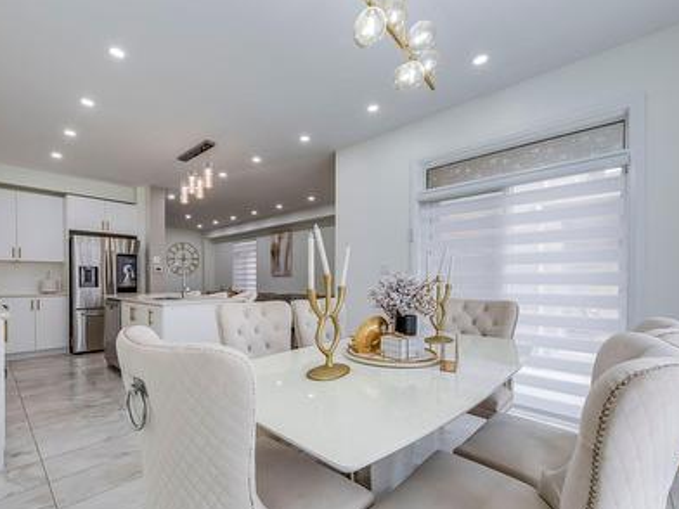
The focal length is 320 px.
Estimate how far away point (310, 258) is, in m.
1.180
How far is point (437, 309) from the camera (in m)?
1.575
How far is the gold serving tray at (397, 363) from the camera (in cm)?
129.4
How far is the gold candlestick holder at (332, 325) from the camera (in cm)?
116.0
